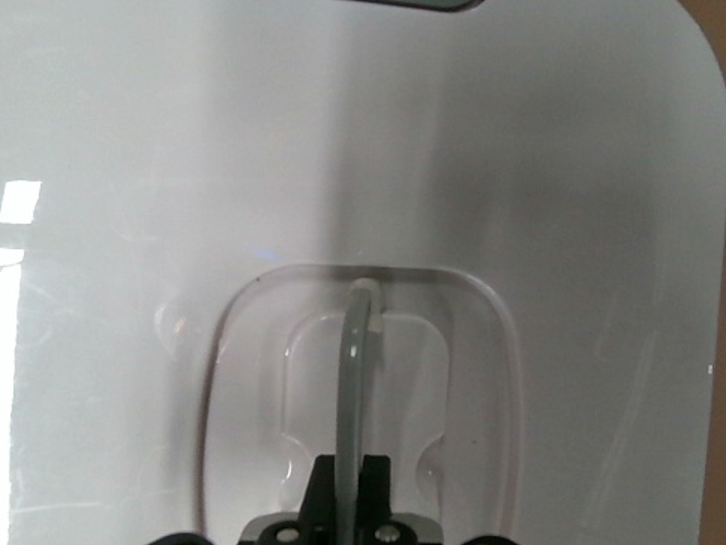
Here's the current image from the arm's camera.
the thin upright handle located at x=357, y=355 / pixel x=332, y=56 distance	107mm
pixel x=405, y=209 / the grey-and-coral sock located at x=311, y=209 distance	not found
